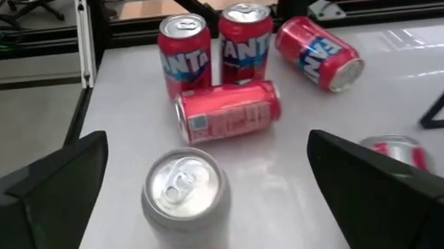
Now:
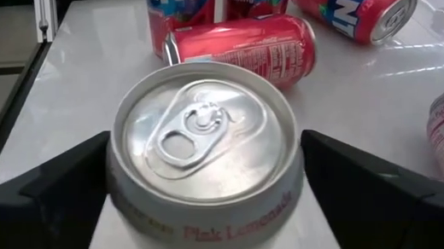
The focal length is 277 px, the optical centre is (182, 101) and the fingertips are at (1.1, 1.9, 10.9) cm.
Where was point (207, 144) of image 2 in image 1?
[185, 193]
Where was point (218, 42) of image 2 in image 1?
[211, 104]
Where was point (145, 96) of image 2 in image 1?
[159, 164]
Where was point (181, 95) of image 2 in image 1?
[175, 166]
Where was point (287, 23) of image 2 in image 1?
[260, 88]
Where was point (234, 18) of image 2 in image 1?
[226, 75]
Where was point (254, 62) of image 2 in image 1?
[236, 118]
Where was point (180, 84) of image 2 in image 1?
[177, 157]
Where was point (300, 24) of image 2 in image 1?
[269, 88]
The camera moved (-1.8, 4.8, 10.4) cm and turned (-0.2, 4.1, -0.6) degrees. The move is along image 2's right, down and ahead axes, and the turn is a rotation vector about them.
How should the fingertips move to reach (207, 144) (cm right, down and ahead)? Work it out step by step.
In image 1: (185, 193)
Lens distortion: too large to triangulate
Depth by eye ~ 7.6 cm
Right of the camera = (x - centre x) * depth / focal length = (207 - 182) * 7.6 / 277 = 0.7 cm
Down from the camera = (y - centre y) * depth / focal length = (144 - 101) * 7.6 / 277 = 1.2 cm
Offset = (right, down, depth) - fingertips = (0.7, 1.2, 7.6) - (1.1, 1.9, 10.9) = (-0.4, -0.7, -3.3) cm
Would closing now pinch that exact spot? maybe
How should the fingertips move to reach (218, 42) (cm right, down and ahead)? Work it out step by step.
In image 1: (211, 104)
Lens distortion: small
Without the rotation = (211, 104) rotated by (0.2, -4.1, 0.6) degrees = (191, 103)
Parallax in y = 103 - 42 = 61 px
Pixels from centre = 103 - 101 = 2 px
Depth = (focal length * move down - pixels from centre * move ahead) / parallax = (277 * 4.8 - 2 * 10.4) / 61 = (1329.6 - 20.8) / 61 = 1308.8 / 61 = 21.5 cm
Right of the camera = (x - centre x) * depth / focal length = (218 - 182) * 21.5 / 277 = 2.8 cm
Down from the camera = (y - centre y) * depth / focal length = (42 - 101) * 21.5 / 277 = -4.6 cm
Offset = (right, down, depth) - fingertips = (2.8, -4.6, 21.5) - (1.1, 1.9, 10.9) = (1.7, -6.5, 10.6) cm
Would closing now pinch that exact spot? no
